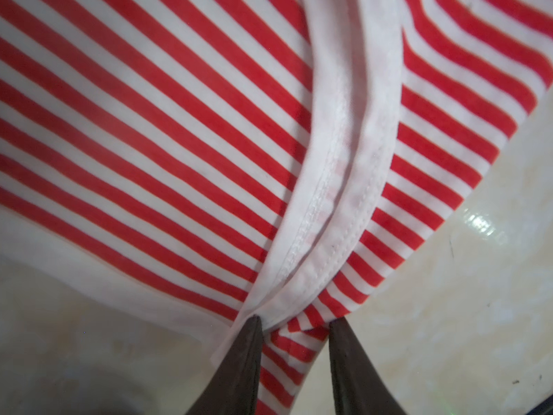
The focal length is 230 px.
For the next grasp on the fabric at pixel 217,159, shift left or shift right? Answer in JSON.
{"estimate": "left"}
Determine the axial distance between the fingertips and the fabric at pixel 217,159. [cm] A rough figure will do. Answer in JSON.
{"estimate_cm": 1}
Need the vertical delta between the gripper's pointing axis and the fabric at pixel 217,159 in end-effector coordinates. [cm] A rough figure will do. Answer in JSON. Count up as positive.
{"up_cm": 7}
